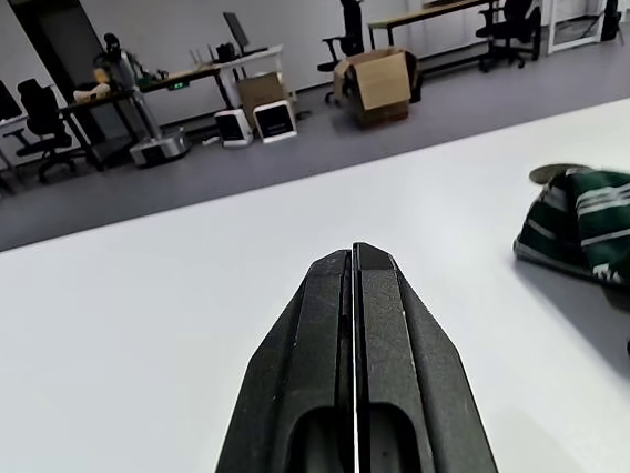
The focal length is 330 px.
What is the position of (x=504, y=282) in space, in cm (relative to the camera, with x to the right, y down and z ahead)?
(12.5, 3.0, 21.6)

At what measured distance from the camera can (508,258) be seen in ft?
0.771

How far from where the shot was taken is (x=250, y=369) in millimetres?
61

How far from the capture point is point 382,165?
40.7 cm

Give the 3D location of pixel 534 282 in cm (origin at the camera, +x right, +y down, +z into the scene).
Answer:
(14.1, 3.0, 21.0)

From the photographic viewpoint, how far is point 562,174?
205 mm

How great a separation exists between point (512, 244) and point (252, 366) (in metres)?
0.244

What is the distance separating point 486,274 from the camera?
0.741 ft

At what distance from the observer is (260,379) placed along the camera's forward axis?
0.059 metres

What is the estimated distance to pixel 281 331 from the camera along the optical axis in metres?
0.066

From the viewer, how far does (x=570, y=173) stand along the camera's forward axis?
199 millimetres

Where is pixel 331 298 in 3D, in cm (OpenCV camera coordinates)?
(0.4, 1.3, 7.1)

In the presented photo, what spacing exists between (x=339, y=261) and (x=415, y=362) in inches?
1.29

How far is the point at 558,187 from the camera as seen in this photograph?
20.4cm
